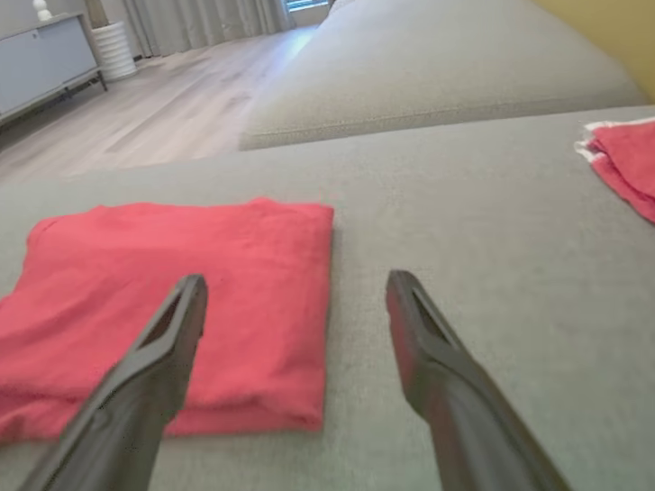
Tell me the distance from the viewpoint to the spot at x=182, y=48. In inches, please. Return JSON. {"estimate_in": 147.0}
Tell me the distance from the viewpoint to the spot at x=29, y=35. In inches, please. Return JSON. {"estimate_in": 88.7}
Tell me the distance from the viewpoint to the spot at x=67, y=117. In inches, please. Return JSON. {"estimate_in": 96.1}
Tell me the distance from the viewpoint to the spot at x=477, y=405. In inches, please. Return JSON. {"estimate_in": 2.8}
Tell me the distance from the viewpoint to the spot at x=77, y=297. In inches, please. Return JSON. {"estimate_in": 8.7}
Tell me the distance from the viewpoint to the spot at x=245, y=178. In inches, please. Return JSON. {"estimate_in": 15.1}
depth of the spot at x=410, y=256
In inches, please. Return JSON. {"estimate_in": 10.0}
